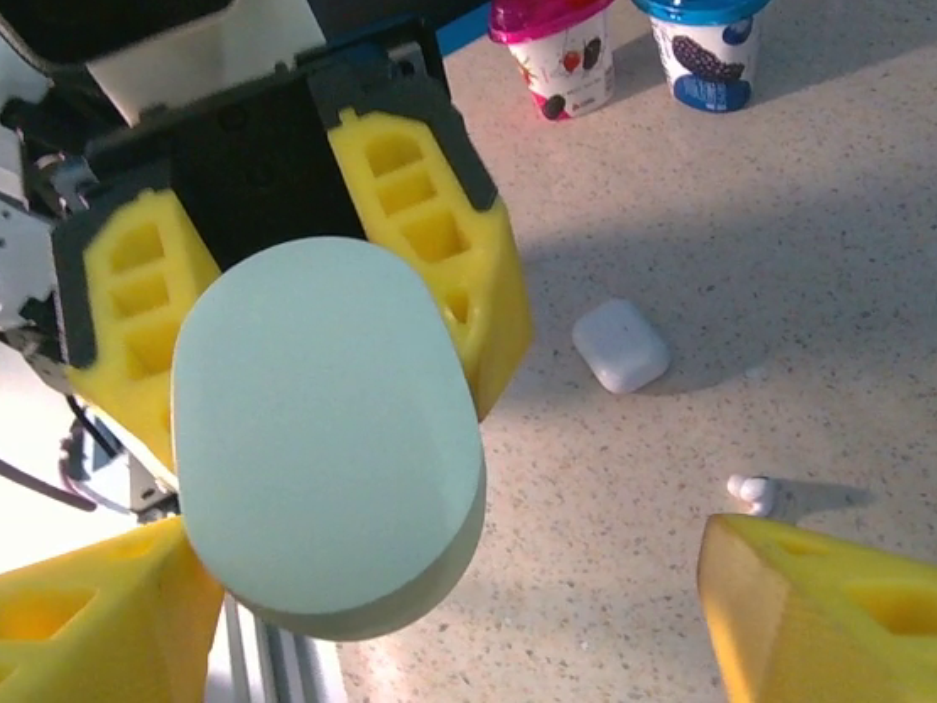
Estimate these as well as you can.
Query: Which direction, right or left, takes the gripper closer to the closed white case @ x=620, y=345?
Result: right
Query: To end up at the mint charging case @ x=324, y=433, does the blue-lidded cup have to move farther from the camera or closer to it?
Result: closer
Query: If the gripper travels 0.2 m the way it's pointing, do its fingertips stop short of the point level with the closed white case @ x=620, y=345? Write 1 for yes and 0 for no.
Result: 1
